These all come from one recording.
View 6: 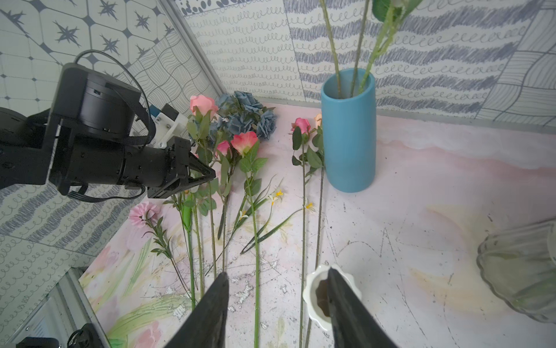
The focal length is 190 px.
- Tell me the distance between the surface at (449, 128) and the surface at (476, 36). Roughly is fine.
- Roughly 16 cm.
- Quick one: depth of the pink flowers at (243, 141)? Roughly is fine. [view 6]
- Roughly 51 cm.
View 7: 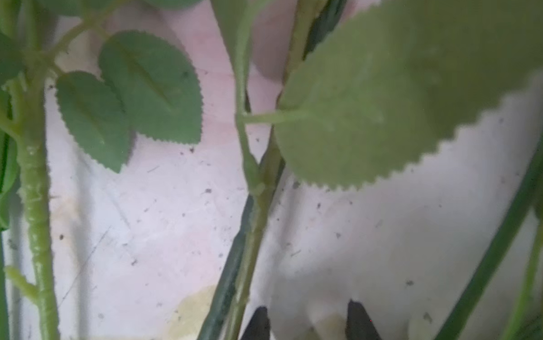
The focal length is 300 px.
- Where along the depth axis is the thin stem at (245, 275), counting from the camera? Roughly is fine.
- Roughly 10 cm.
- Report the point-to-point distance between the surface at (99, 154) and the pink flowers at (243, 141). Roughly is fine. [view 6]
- Roughly 32 cm.
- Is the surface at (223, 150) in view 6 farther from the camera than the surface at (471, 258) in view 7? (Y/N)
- Y.
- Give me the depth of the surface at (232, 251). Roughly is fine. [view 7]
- Roughly 10 cm.
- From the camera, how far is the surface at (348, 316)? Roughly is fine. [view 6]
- Roughly 7 cm.
